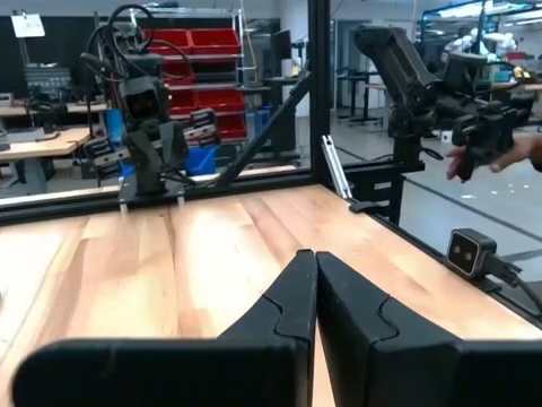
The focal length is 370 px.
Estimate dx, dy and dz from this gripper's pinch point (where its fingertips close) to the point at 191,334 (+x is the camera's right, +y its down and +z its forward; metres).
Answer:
(-0.093, 0.111, 0.258)

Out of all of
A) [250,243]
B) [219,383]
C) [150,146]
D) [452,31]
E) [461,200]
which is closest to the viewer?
[219,383]

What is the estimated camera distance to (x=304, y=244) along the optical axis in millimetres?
540

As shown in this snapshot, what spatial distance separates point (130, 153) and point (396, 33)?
2.169ft

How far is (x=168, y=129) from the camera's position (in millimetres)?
511

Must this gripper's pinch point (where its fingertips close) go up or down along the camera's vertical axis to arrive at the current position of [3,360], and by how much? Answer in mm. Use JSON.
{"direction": "down", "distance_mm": 127}

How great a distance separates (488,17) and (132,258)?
533.5cm

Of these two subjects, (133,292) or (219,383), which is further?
(133,292)

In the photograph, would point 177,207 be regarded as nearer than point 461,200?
Yes

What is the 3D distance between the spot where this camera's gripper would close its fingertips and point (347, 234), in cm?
47.1

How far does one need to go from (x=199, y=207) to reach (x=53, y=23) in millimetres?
3978

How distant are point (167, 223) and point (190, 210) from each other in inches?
2.53

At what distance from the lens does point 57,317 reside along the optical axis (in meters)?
0.41

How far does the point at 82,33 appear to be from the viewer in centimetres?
372.0

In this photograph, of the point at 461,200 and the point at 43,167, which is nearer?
the point at 43,167

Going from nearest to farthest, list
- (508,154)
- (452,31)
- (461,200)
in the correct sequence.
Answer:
(508,154) → (461,200) → (452,31)

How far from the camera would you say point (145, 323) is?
385 mm

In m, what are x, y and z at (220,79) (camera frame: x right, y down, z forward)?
(-0.486, -1.203, 3.584)

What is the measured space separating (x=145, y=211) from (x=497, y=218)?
106.97 inches

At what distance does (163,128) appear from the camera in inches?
20.03

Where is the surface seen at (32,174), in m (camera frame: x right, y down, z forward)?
(-1.322, -0.159, 2.058)

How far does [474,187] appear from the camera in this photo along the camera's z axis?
10.857 ft

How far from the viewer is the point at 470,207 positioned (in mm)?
2847

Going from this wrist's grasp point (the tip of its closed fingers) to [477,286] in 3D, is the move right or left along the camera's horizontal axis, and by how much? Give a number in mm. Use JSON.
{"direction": "right", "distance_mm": 224}

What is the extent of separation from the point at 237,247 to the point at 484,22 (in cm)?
522.3

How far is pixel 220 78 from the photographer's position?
3.58 meters

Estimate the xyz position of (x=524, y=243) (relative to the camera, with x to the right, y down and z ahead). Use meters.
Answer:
(1.602, 0.253, 2.236)
